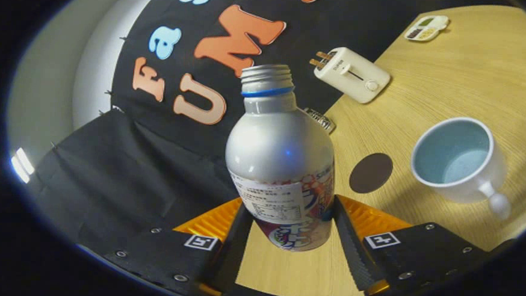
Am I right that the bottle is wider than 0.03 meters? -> yes
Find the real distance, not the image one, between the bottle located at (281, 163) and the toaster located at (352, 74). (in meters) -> 0.400 meters
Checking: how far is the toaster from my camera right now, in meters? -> 0.423 meters
